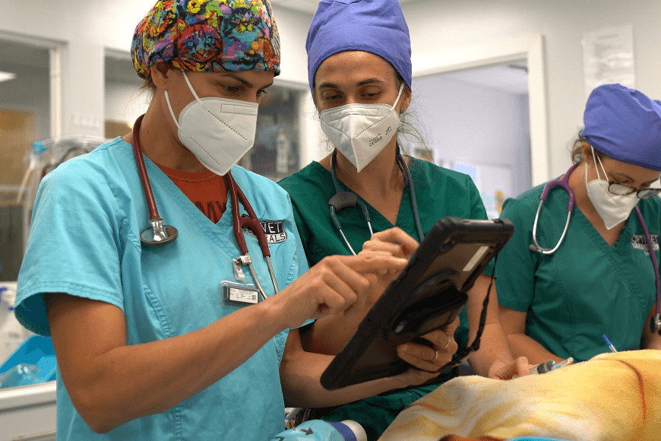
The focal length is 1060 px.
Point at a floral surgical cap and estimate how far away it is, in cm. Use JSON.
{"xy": [208, 30], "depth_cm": 142.2}
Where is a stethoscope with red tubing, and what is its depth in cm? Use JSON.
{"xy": [238, 222], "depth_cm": 150.9}
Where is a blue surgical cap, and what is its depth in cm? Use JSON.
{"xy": [360, 30], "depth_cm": 172.7}
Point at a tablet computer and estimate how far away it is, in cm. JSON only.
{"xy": [419, 298], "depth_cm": 129.9}
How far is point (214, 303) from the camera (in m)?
1.419
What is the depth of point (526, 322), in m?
2.123
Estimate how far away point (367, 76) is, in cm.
172.4
